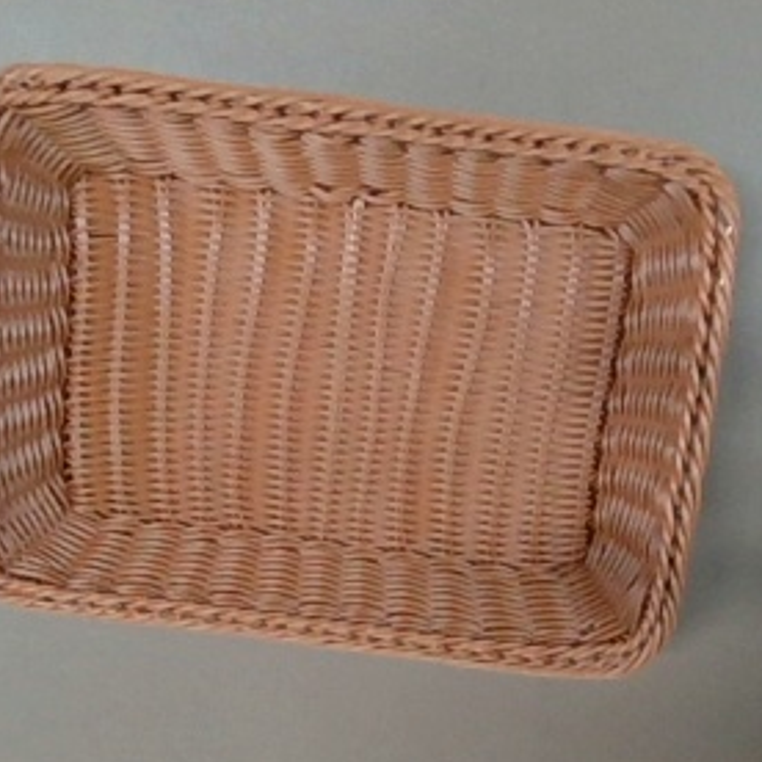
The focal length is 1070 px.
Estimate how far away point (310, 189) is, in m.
0.516
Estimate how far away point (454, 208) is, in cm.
51.7
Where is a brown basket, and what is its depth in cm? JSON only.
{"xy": [318, 368], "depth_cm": 53.7}
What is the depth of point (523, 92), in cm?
50.4
